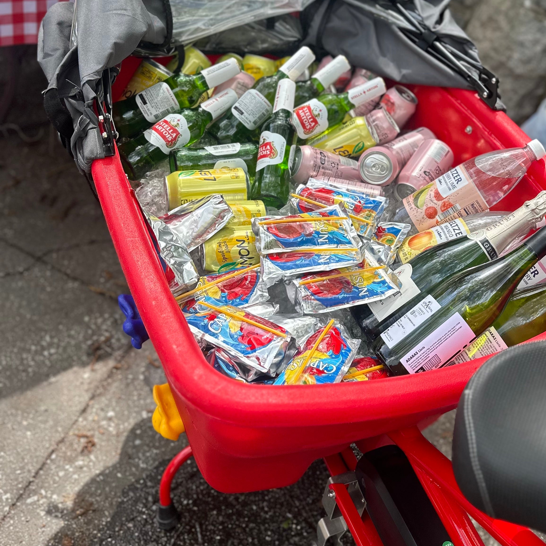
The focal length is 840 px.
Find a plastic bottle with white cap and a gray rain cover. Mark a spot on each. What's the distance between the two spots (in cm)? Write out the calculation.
Plastic bottle with white cap: at (469, 188), depth: about 120.0 cm
Gray rain cover: at (243, 15), depth: about 139.3 cm
Difference in the image plane: about 45.2 cm
Depth difference = 139.3 - 120.0 = 19.3 cm
Distance = sqrt(difference in the image plane^2 + depth difference^2) = sqrt(45.2^2 + 19.3^2) = 49.1 cm
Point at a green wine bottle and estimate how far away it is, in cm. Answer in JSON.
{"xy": [451, 261], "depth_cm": 114.6}
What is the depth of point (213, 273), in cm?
111.8
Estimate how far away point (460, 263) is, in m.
1.145
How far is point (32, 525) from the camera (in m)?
1.298
